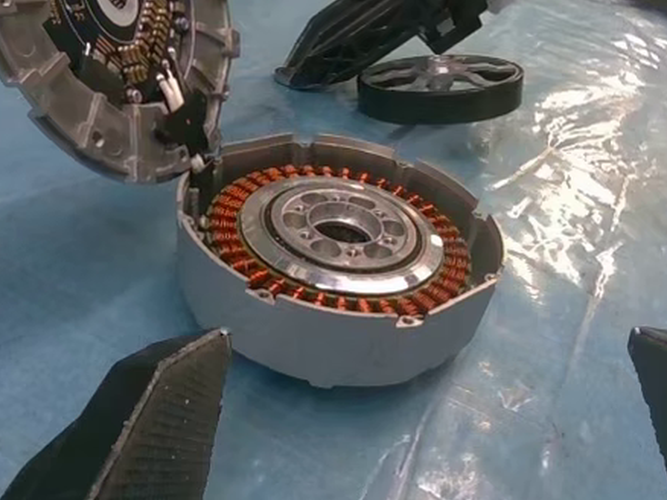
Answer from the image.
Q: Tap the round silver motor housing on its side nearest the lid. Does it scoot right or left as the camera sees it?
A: right
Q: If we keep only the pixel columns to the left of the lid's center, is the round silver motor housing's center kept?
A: no
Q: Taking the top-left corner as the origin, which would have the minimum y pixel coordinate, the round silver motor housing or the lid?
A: the lid
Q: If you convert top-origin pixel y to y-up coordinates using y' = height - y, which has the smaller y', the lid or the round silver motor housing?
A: the round silver motor housing
